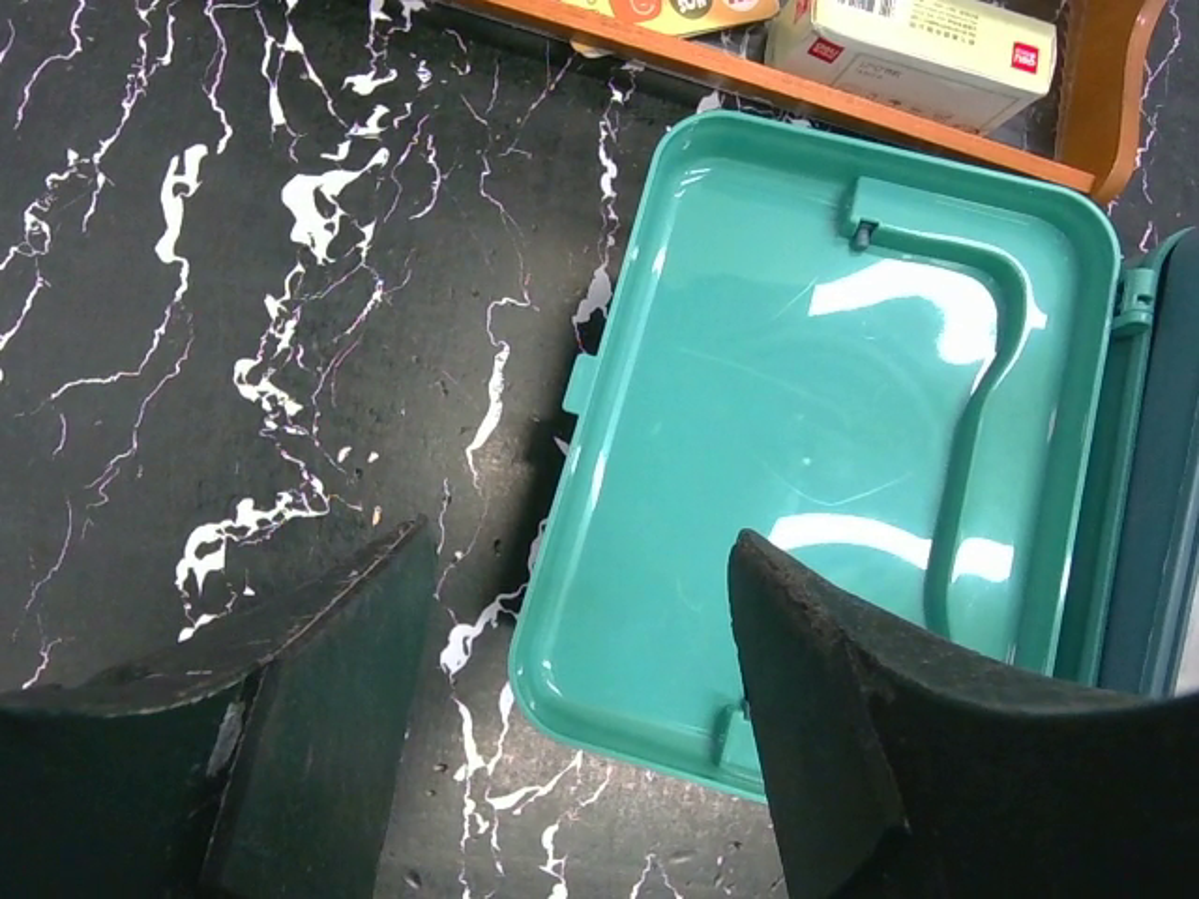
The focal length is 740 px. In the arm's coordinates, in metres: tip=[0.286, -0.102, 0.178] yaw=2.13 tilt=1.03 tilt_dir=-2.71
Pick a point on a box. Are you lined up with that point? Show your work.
Box: pixel (963, 64)
Spot straight below the gripper: (500, 556)
Offset right in the image ≈ 0.185 m
Offset up in the image ≈ 0.207 m
Image right, in the arm's axes = (cos(yaw), sin(yaw)) = (cos(2.13), sin(2.13)) = (-0.531, 0.848)
Image up, in the arm's axes = (-sin(yaw), cos(yaw)) = (-0.848, -0.531)
Move = offset right · image right + offset up · image up = 0.185 · (-0.531, 0.848) + 0.207 · (-0.848, -0.531) = (-0.274, 0.047) m
Goal = tip + move = (0.286, -0.102) + (-0.274, 0.047) = (0.012, -0.055) m
Distance to move = √((-0.274)² + 0.047²) = 0.278 m
Lined up (within 0.02 m)? 0.278 ≥ 0.02, so no
